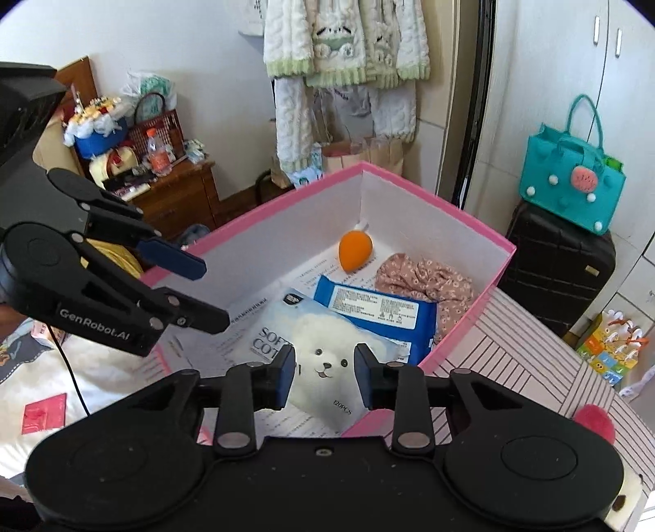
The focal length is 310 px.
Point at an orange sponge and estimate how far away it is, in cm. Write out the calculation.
Location: (355, 256)
Edges: (340, 263), (368, 235)
Apparent size = √((368 − 340)² + (263 − 235)²) = 40 px
Real size ≈ 4.7 cm
Distance from the camera = focal length × real size ÷ apparent size = 310 × 4.7 ÷ 40 = 36.4 cm
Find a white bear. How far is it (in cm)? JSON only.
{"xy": [324, 360], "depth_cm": 26.4}
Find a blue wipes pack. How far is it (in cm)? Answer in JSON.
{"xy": [377, 307], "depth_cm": 30.8}
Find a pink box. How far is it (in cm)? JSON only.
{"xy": [471, 225], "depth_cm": 26.8}
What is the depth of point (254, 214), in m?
0.281
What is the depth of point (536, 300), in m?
0.786
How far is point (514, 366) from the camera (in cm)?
27.6
